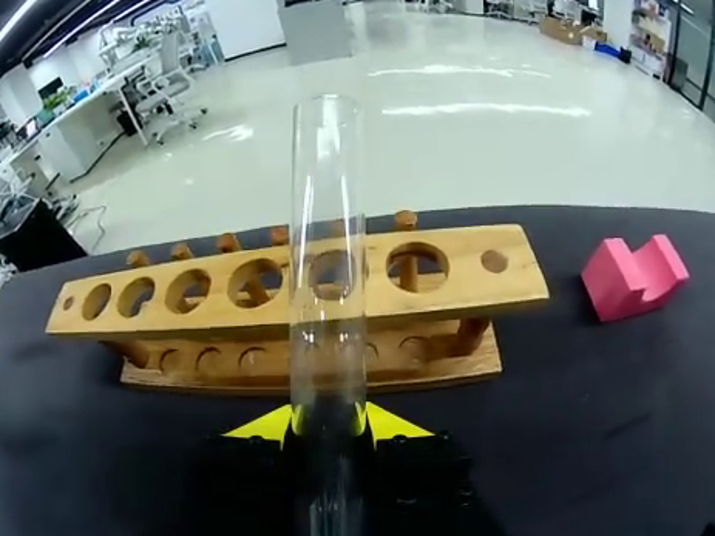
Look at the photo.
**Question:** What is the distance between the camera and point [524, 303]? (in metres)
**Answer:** Looks like 0.100 m.

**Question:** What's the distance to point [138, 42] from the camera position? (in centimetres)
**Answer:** That's 272.3 cm.

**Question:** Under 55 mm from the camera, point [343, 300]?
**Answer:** no

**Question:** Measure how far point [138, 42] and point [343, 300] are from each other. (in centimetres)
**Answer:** About 483.9 cm, straight-line.

